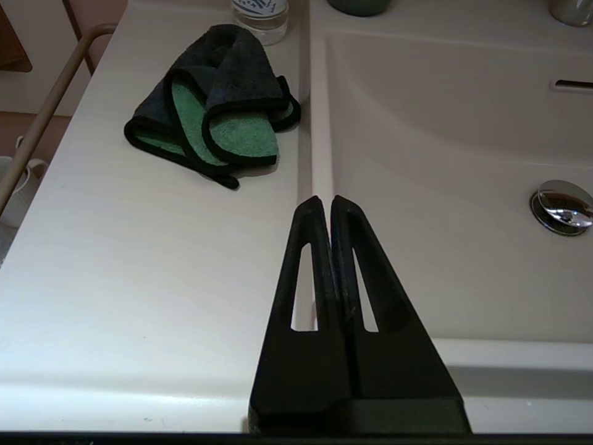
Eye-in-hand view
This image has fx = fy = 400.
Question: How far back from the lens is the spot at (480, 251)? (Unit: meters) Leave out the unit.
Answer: 0.399

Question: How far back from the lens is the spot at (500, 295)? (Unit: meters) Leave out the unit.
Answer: 0.371

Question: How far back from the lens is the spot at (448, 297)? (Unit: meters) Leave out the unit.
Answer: 0.360

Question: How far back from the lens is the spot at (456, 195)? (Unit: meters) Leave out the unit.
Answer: 0.441

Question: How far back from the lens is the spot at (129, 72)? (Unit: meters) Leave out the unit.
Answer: 0.418

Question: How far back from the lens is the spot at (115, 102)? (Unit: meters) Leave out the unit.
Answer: 0.389

